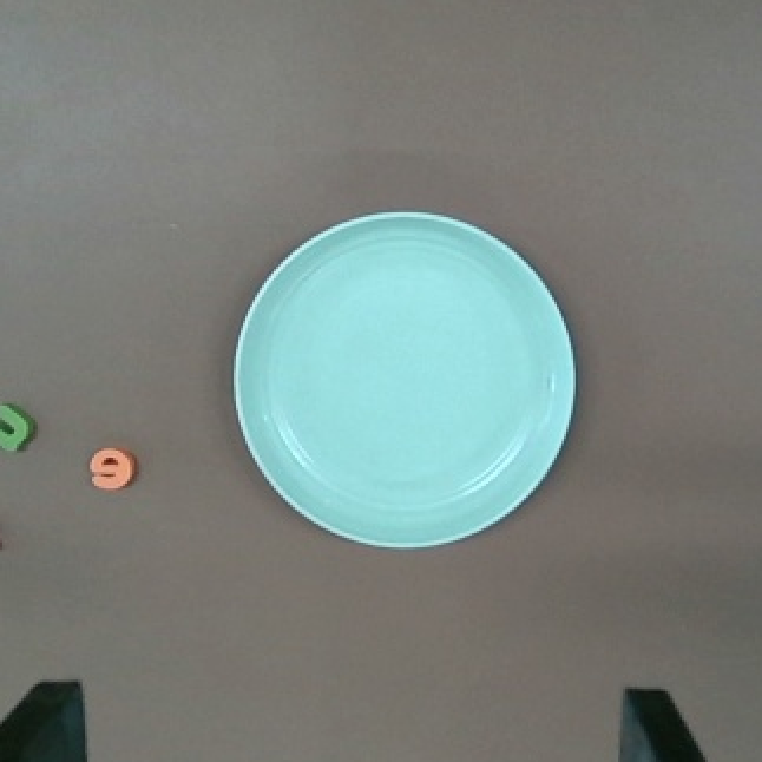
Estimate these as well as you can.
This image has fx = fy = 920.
Prompt: What's the left/right, up/down, in/out move that gets the jaws onto the mint green plate at [406, 378]? A rough figure will do.
Response: 6 mm to the right / 13 mm up / 394 mm forward

